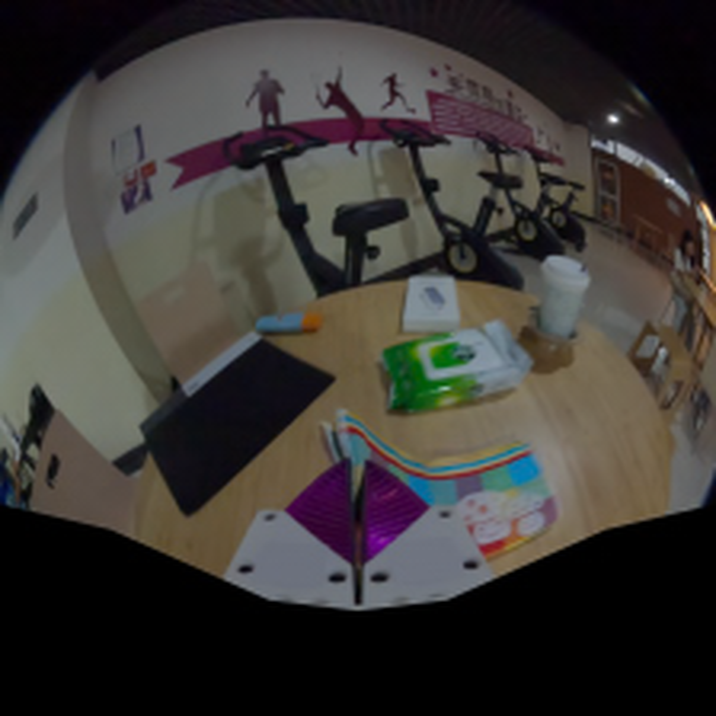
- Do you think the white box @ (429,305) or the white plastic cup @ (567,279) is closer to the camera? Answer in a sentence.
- The nearer to the camera, of the white box @ (429,305) and the white plastic cup @ (567,279), is the white plastic cup.
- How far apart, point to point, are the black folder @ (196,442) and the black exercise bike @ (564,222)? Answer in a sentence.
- Going straight from the black folder @ (196,442) to the black exercise bike @ (564,222) covers 461 cm.
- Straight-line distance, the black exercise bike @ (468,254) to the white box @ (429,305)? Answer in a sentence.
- The Euclidean distance from the black exercise bike @ (468,254) to the white box @ (429,305) measures 159 cm.
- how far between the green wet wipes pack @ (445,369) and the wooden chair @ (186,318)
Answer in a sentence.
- The distance of the green wet wipes pack @ (445,369) from the wooden chair @ (186,318) is about 114 cm.
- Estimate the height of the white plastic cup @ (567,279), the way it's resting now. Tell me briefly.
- The white plastic cup @ (567,279) stands 16 cm high.
